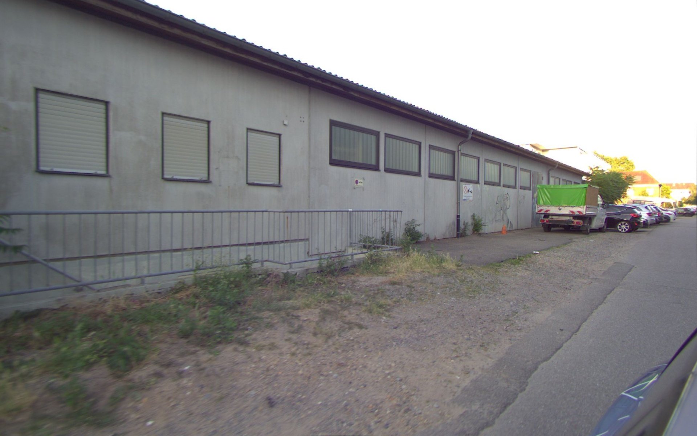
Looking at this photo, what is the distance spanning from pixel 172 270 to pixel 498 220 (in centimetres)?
1444

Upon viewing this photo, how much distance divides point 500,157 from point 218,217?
1341cm

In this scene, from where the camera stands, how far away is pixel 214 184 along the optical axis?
6288 mm

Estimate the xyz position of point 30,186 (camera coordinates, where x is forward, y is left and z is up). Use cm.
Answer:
(453, 393, 33)

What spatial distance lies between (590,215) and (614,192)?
1760 centimetres

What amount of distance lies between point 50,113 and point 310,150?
4449 mm

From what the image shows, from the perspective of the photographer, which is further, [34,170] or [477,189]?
[477,189]

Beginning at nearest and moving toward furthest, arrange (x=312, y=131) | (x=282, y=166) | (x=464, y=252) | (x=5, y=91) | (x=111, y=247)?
(x=5, y=91), (x=111, y=247), (x=282, y=166), (x=312, y=131), (x=464, y=252)

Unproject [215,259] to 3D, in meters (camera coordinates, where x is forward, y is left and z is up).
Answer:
(5.11, 1.82, -0.62)

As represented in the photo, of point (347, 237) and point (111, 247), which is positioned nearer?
point (111, 247)

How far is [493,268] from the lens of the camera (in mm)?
7103

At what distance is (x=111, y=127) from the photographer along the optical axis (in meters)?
5.16

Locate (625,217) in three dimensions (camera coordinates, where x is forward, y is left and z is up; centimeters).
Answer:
(1927, -1504, -19)

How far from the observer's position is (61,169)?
474 centimetres

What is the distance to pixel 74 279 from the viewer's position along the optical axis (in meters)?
4.87

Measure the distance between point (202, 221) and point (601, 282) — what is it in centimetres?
749

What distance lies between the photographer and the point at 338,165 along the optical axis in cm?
855

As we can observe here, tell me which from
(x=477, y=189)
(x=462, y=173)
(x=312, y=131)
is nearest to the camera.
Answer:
(x=312, y=131)

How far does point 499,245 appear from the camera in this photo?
10484 mm

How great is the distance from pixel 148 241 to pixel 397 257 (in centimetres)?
434

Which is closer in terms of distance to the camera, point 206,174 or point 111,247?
point 111,247

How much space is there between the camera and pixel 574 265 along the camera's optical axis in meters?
8.35

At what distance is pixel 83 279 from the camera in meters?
4.82
